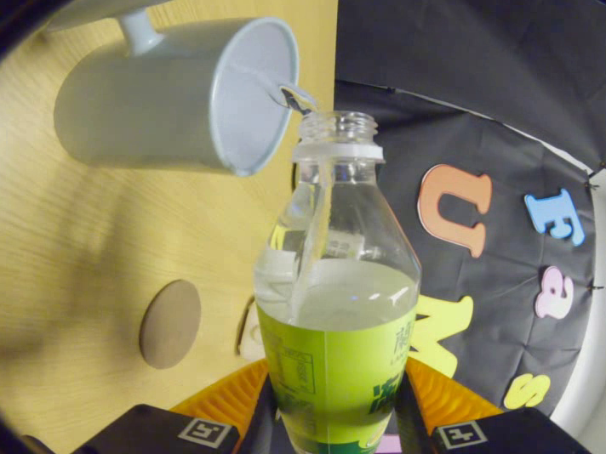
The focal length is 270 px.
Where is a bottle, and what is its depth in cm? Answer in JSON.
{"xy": [338, 265], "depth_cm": 8.2}
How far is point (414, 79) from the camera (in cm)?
81.0
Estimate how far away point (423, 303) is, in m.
0.784
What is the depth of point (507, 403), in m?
0.752
